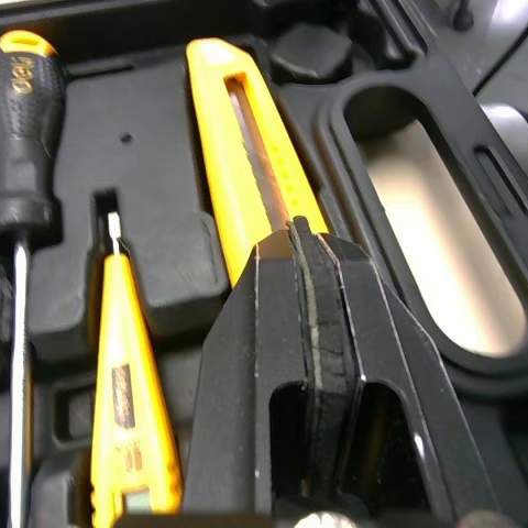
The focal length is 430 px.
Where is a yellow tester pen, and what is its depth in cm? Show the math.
Location: (260, 187)
Edge pixels: (206, 165), (290, 143)
Size in the image = sqrt((290 - 206)^2 + (165 - 143)^2) = 87 px
True size: about 2.8 cm
Depth = focal length * true size / size in the image = 430 * 2.8 / 87 = 13.8 cm
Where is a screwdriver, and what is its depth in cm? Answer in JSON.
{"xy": [22, 83], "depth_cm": 15.4}
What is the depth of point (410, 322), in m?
0.07
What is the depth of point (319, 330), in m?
0.06
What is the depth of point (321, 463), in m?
0.06
